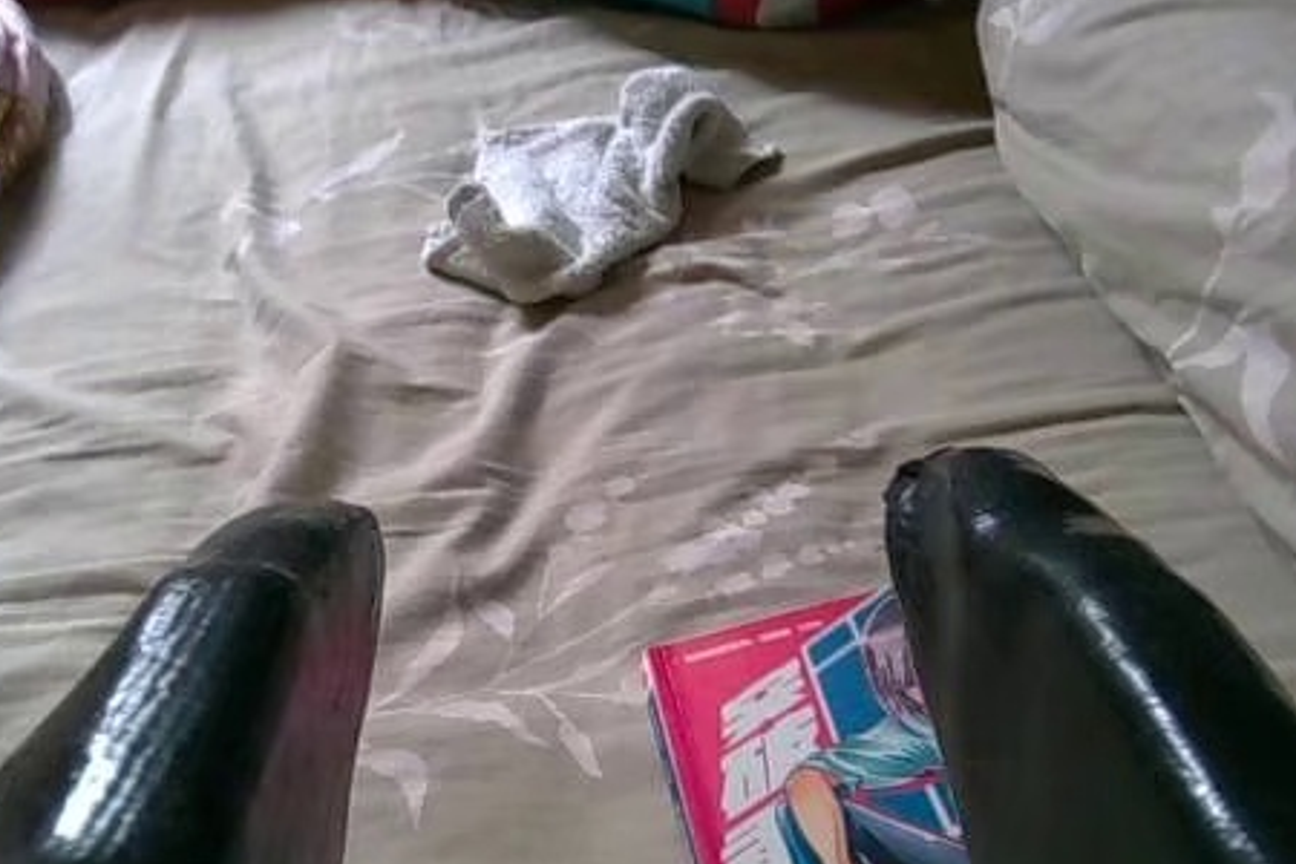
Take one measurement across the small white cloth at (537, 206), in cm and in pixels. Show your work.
True span ≈ 17.0 cm
Edges: (438, 275), (707, 91)
Span in pixels = √((707 - 438)² + (275 - 91)²) = 326 px
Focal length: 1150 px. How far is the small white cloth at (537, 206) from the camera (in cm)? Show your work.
Distance from the camera = focal length · true span / span in pixels = 1150 · 17.0 / 326 = 60.0 cm
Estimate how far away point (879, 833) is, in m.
0.328
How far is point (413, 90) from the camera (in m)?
0.747
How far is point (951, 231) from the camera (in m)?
0.543
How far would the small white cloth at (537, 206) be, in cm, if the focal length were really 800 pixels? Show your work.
Distance from the camera = focal length · true span / span in pixels = 800 · 17.0 / 326 = 41.7 cm
